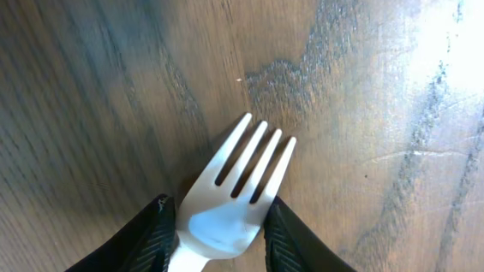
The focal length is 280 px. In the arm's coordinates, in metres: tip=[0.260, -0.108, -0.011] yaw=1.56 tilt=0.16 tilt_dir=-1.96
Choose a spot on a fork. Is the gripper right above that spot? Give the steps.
Fork: at (218, 219)
Spot straight below the gripper: (216, 218)
Gap right in the picture ≈ 0.001 m
Gap up in the picture ≈ 0.004 m
Picture right, in the arm's axes = (cos(yaw), sin(yaw)) = (cos(1.56), sin(1.56)) = (0.011, 1.000)
Picture up, in the arm's axes = (-sin(yaw), cos(yaw)) = (-1.000, 0.011)
Move = gap right · picture right + gap up · picture up = 0.001 · (0.011, 1.000) + 0.004 · (-1.000, 0.011) = (-0.004, 0.001) m
Goal = tip + move = (0.260, -0.108) + (-0.004, 0.001) = (0.256, -0.107) m
Distance to move = √((-0.004)² + 0.001²) = 0.004 m
Lined up (within 0.02 m)? 0.004 < 0.02, so yes
